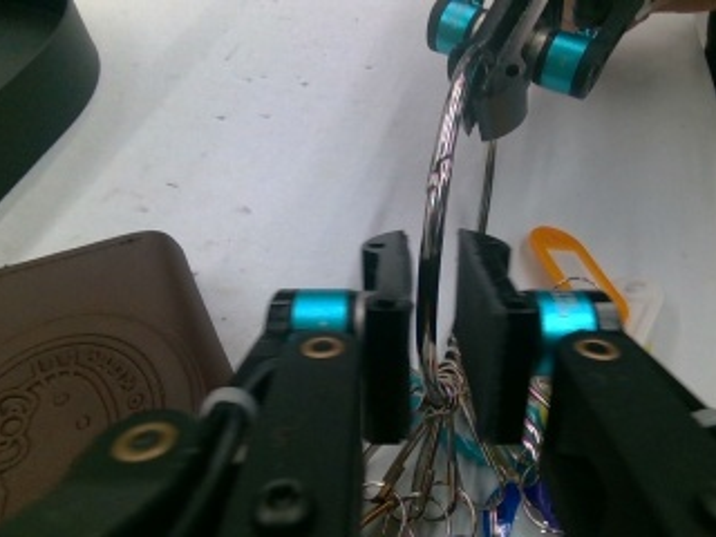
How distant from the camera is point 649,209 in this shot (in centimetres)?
18.4

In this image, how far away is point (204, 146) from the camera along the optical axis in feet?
0.677

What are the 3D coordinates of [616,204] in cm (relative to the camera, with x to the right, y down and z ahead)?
(10.3, -2.5, 18.6)

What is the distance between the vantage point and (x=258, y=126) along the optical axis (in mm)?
214

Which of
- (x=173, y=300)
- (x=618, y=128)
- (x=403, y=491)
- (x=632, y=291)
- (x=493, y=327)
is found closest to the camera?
(x=493, y=327)

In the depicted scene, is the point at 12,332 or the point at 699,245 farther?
the point at 699,245

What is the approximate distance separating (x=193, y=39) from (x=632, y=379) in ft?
0.863

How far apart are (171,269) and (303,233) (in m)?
0.052

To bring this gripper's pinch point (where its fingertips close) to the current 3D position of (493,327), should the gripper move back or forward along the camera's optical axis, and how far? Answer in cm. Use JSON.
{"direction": "back", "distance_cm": 3.3}

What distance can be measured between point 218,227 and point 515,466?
0.128m

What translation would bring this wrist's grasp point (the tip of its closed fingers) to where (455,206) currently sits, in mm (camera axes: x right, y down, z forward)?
(20, -30, 74)

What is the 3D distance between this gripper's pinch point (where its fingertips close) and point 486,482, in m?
0.047

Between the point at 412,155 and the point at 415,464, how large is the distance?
0.418 feet

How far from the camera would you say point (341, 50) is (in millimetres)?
247

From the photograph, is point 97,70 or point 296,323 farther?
point 97,70

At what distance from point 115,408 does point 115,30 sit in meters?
0.225

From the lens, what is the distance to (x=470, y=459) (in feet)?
0.391

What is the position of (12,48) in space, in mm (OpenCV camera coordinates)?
(-168, -107, 244)

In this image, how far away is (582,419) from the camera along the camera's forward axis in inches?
2.40

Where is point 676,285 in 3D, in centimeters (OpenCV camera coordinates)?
(11.3, 0.6, 16.4)

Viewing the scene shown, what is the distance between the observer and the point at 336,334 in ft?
0.246

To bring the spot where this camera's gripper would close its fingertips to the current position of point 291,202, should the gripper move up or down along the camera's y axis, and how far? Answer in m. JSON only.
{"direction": "up", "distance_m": 0.032}

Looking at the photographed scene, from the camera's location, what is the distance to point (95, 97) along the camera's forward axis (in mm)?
227

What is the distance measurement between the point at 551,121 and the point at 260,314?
15.5 centimetres

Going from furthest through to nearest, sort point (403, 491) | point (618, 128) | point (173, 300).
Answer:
point (618, 128) > point (173, 300) > point (403, 491)

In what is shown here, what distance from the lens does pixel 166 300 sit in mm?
133
